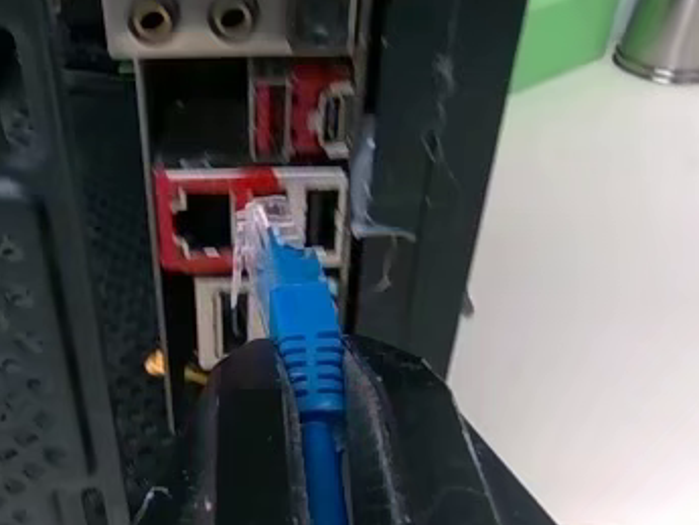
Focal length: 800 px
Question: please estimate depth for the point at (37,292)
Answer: The estimated depth of the point at (37,292) from the camera is 13.8cm.

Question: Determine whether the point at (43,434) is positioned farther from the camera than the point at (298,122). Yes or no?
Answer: Yes

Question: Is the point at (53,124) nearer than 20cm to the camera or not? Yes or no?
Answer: Yes

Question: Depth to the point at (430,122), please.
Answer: In camera coordinates, the point at (430,122) has a depth of 13.1cm.

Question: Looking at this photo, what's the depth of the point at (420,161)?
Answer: From the viewpoint of this photo, the point at (420,161) is 13.5cm away.

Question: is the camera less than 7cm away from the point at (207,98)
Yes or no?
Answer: No

